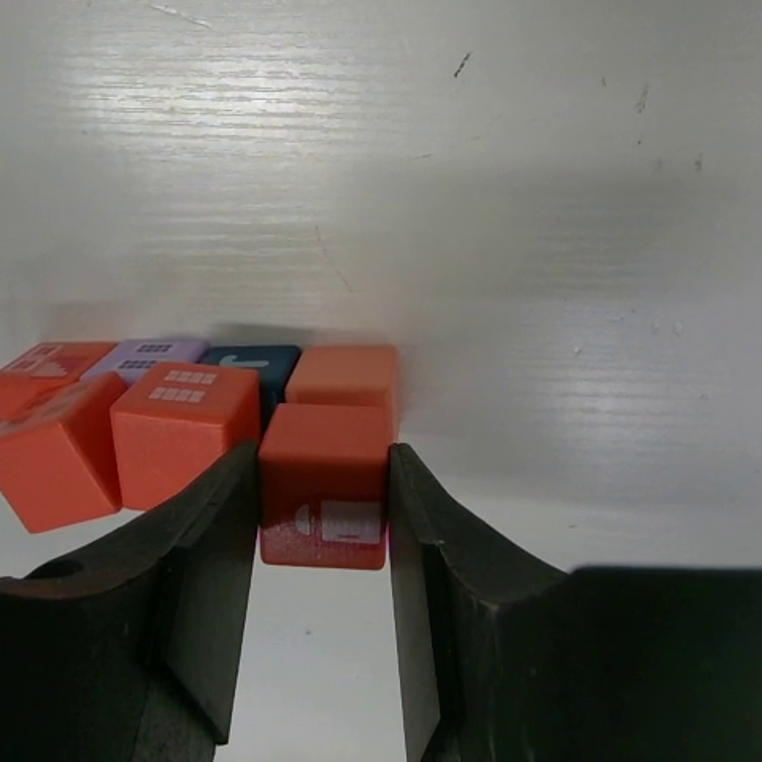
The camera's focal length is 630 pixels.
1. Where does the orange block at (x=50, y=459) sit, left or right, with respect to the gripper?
left
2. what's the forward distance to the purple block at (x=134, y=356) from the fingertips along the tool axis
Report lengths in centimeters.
roughly 4.6 centimeters
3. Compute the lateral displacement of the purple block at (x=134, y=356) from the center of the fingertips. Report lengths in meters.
0.060 meters to the left
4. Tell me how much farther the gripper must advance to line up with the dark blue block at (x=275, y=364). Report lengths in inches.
roughly 1.6 inches
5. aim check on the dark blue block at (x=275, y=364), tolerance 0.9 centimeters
no
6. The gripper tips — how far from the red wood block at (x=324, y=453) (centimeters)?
roughly 1.3 centimeters
